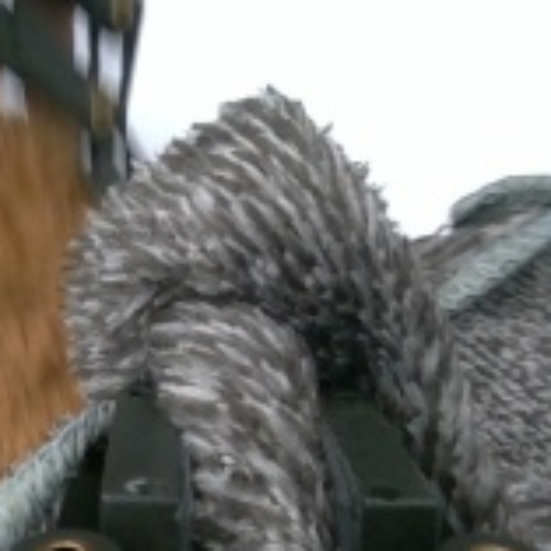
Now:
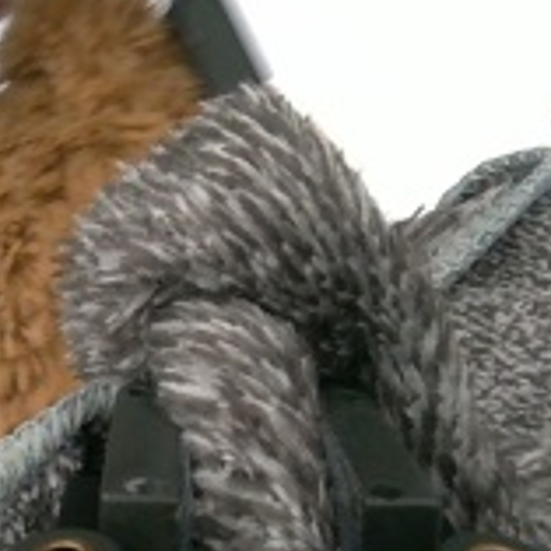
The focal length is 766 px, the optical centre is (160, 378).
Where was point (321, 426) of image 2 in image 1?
on the gripper
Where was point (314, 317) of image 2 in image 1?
moved
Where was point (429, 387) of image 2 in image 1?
moved
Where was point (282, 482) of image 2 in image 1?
moved
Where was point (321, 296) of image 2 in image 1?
moved
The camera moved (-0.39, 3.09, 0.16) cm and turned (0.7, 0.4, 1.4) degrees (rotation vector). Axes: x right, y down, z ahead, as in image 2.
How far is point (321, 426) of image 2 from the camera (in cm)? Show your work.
Match in image 1: it moves with the camera, so can't triangulate
Estimated depth ≈ 8.8 cm
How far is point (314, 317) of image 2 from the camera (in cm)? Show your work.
Match in image 1: it moved, so can't triangulate
Estimated depth ≈ 9.4 cm
